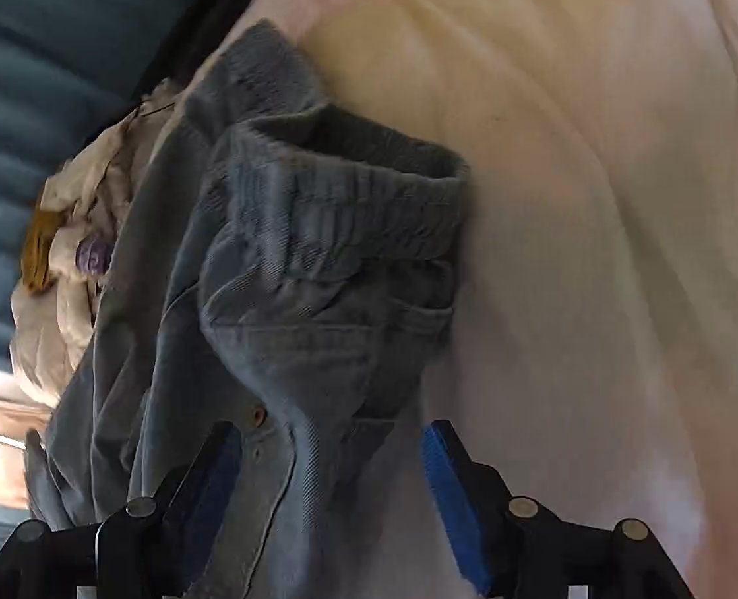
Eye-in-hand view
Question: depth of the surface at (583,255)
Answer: 6.0 inches

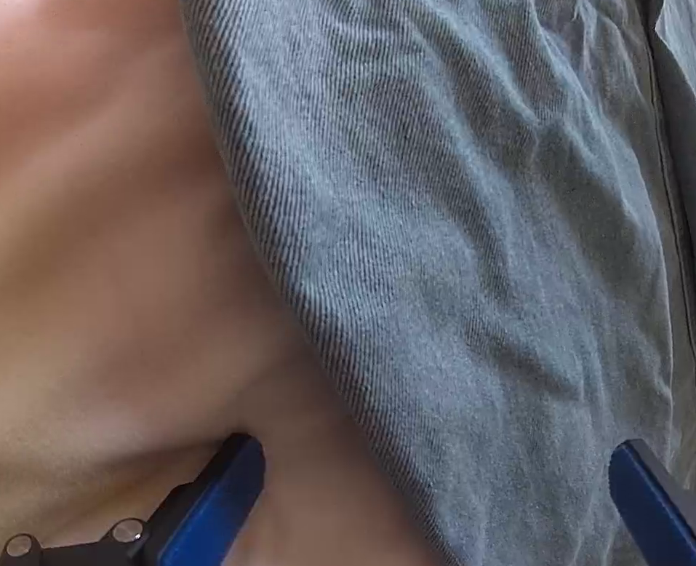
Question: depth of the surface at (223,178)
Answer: 3.8 inches

